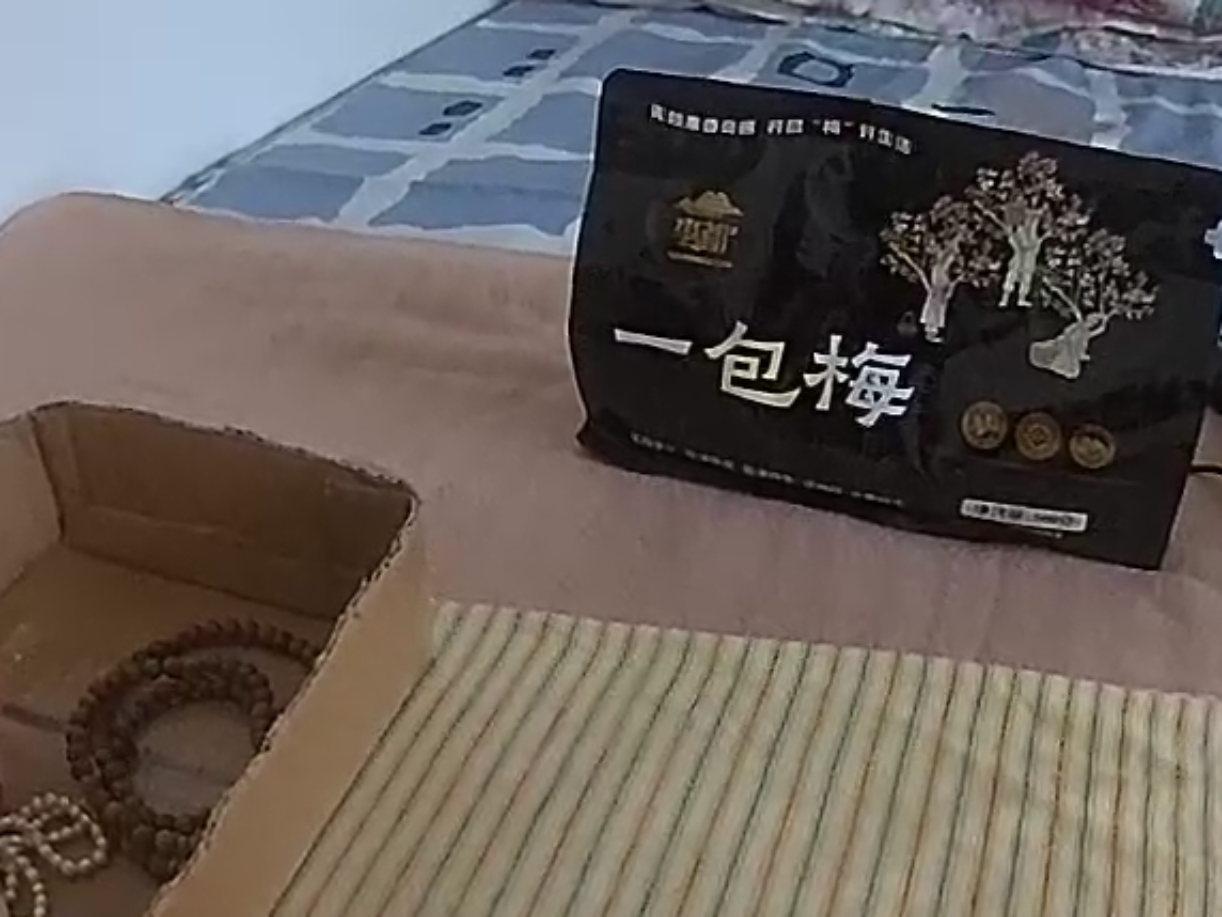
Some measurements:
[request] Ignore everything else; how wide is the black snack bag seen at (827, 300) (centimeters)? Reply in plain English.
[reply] The span of the black snack bag seen at (827, 300) from edge to edge is 14.8 centimeters.
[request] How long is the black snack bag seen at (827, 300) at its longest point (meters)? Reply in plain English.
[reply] At its longest, the black snack bag seen at (827, 300) measures roughly 0.235 meters.
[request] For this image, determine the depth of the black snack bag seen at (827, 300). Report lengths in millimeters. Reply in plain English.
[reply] From the viewpoint of this photo, the black snack bag seen at (827, 300) is 469 millimeters away.
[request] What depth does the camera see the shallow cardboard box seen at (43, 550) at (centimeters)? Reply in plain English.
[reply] The camera sees the shallow cardboard box seen at (43, 550) at a depth of 44.1 centimeters.
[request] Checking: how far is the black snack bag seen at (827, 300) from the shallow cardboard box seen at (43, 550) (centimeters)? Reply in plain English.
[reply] Straight-line distance, the black snack bag seen at (827, 300) to the shallow cardboard box seen at (43, 550): 30.2 centimeters.
